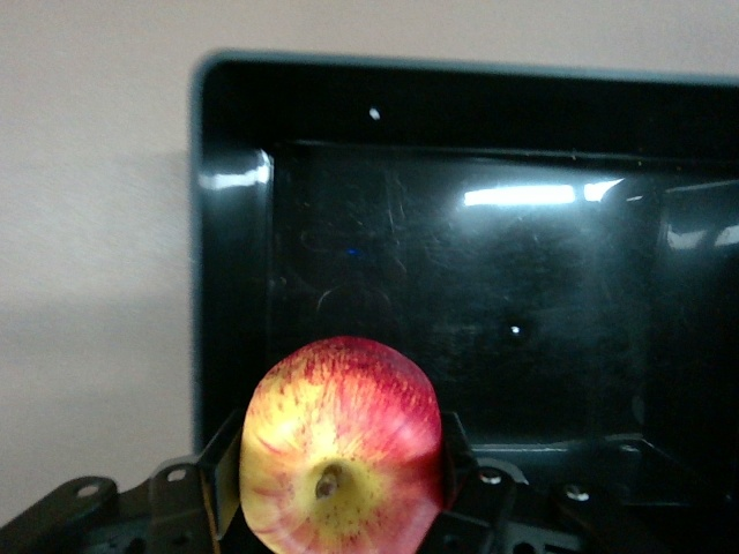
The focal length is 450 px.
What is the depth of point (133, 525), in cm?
10.3
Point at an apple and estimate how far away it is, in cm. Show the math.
Location: (343, 441)
Edge pixels: (241, 445), (441, 445)
Size in pixels = 441 − 241 = 200 px
Physical size ≈ 6.0 cm
Distance = focal length × physical size ÷ size in pixels = 450 × 6.0 ÷ 200 = 13.5 cm
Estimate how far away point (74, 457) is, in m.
0.274
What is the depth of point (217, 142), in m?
0.180
